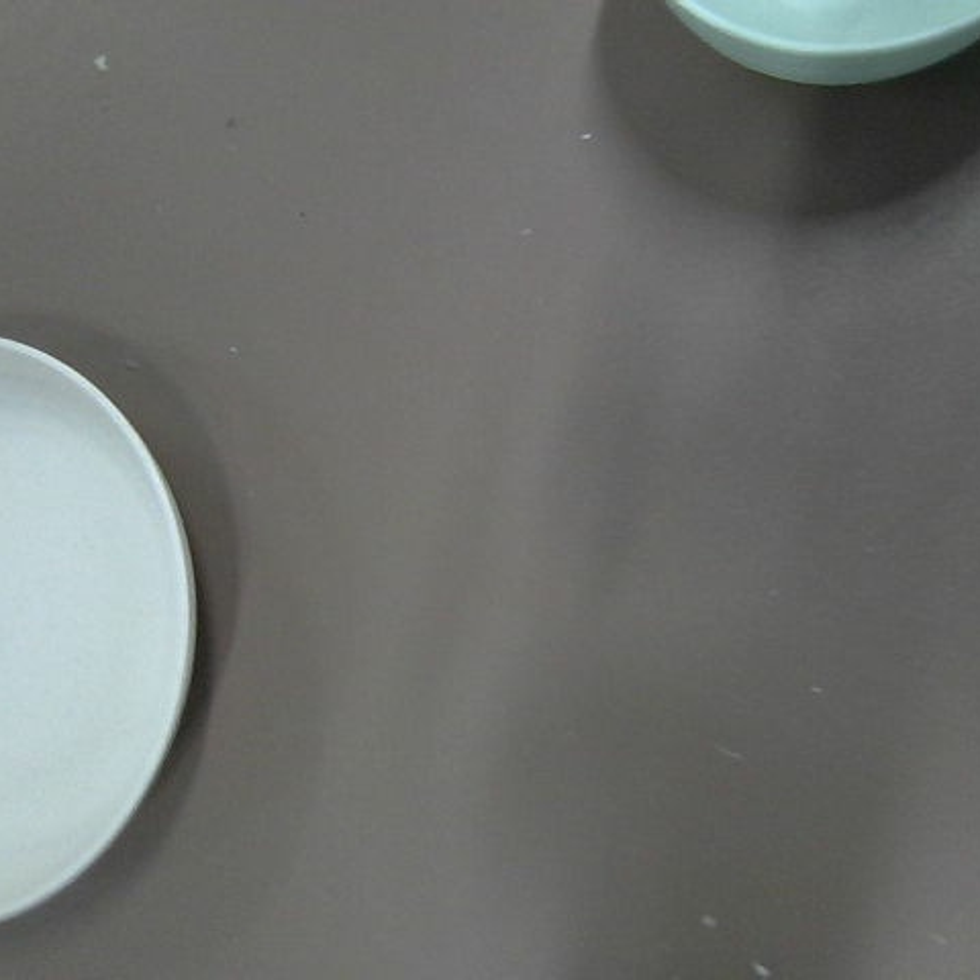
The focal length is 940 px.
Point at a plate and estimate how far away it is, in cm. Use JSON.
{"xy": [52, 560], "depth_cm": 33.9}
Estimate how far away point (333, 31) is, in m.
0.333
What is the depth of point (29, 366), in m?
0.334
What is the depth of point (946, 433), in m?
0.278
